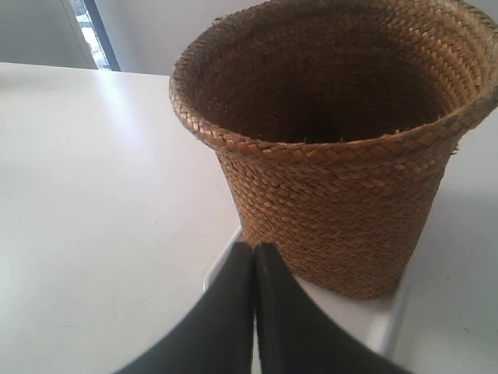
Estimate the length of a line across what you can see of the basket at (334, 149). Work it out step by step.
True span ≈ 24.3 cm
Opposite edges: (200, 35), (443, 174)
Apparent span = √((443 − 200)² + (174 − 35)²) = 280 px
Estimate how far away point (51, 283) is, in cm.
45.7
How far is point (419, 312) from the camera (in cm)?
37.4
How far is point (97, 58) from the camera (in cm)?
145.6
